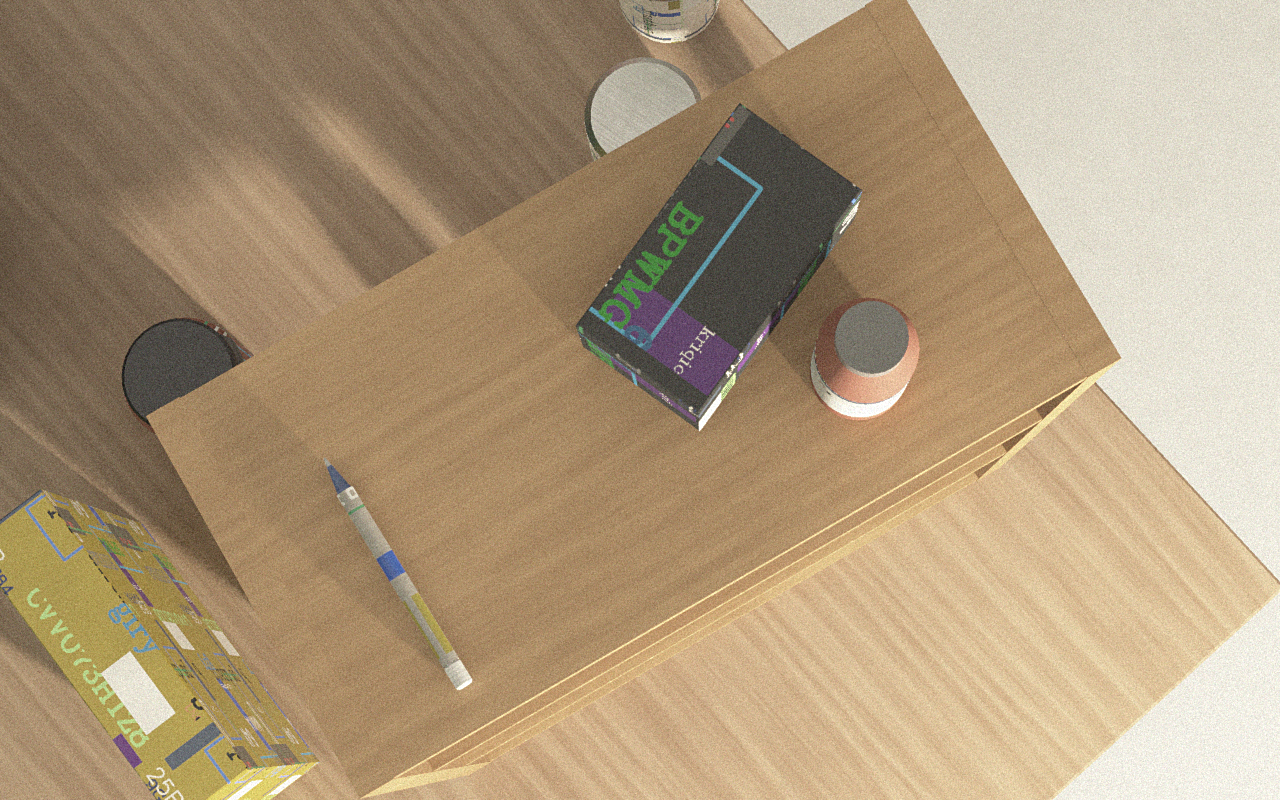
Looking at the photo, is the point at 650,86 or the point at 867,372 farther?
the point at 650,86

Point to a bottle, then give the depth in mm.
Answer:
(863, 358), 1216 mm

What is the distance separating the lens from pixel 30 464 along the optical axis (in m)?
1.931

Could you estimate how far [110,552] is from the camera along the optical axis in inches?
67.21

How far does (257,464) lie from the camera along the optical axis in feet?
4.398

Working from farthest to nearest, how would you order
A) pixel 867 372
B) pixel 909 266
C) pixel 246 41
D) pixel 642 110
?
pixel 246 41 → pixel 642 110 → pixel 909 266 → pixel 867 372

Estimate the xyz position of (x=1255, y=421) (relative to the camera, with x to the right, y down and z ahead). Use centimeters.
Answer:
(54.1, 1.9, 262.1)

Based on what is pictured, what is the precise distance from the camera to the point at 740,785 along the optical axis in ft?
6.224

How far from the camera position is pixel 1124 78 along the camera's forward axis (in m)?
2.657

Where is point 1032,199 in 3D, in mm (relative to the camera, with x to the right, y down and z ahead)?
(349, -178, 2648)

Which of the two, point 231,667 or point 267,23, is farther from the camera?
point 267,23

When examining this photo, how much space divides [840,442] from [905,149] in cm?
13.6

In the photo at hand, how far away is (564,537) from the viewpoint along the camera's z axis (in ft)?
4.374

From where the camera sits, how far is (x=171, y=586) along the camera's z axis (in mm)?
1842

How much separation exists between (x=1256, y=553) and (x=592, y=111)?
3.314 ft

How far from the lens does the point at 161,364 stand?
1.803 metres

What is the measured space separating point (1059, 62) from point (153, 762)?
1321mm

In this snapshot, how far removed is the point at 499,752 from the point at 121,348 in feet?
1.183
